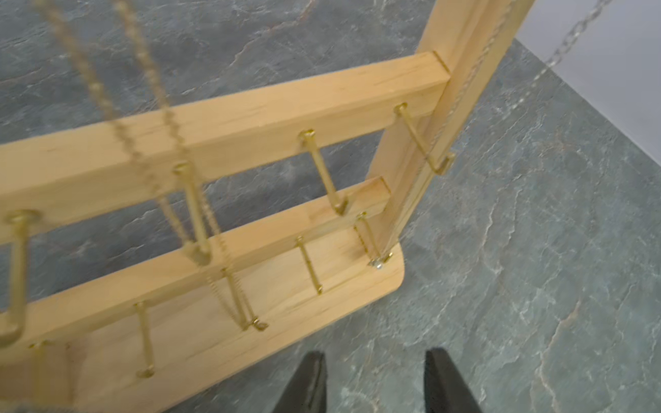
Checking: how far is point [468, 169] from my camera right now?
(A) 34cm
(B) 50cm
A

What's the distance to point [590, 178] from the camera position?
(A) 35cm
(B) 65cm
A

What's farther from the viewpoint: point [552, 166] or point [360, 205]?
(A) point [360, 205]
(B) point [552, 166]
B

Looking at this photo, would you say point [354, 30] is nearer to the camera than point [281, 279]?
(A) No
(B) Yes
A

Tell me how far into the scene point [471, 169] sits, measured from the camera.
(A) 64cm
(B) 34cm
B

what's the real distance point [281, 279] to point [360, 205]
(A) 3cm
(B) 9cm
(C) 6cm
B

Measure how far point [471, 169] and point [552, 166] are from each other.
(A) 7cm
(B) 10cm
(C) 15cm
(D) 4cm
B

